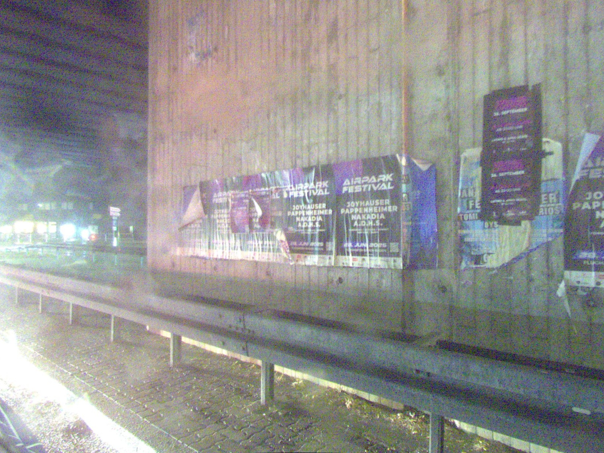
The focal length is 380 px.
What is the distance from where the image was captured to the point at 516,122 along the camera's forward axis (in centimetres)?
231

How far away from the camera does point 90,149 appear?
54.6 ft

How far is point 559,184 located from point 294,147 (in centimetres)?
206

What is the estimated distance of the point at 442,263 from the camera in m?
2.62

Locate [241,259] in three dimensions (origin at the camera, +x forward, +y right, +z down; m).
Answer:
(3.87, -0.62, 0.33)

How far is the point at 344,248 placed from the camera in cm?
308

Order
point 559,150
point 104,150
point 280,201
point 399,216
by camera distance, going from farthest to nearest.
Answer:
point 104,150 > point 280,201 > point 399,216 > point 559,150

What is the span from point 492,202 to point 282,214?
1811mm

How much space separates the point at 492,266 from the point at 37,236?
67717 millimetres

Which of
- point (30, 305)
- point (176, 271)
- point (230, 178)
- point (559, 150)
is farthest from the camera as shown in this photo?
point (30, 305)

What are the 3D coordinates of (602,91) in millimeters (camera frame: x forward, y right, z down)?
(2051, 1637, -715)

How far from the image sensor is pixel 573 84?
213 cm

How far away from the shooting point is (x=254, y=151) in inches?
149

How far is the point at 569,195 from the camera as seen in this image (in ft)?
7.01

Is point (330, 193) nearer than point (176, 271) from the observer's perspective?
Yes

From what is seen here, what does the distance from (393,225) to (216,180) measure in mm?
2164

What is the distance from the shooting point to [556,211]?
7.18ft

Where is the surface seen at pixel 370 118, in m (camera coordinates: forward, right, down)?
(2.94, 0.53, -0.82)

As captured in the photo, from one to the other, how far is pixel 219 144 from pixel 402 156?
7.03 ft

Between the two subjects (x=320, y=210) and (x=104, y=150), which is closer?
(x=320, y=210)

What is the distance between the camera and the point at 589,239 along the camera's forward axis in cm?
208

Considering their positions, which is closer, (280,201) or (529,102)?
(529,102)

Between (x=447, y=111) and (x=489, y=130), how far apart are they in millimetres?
337
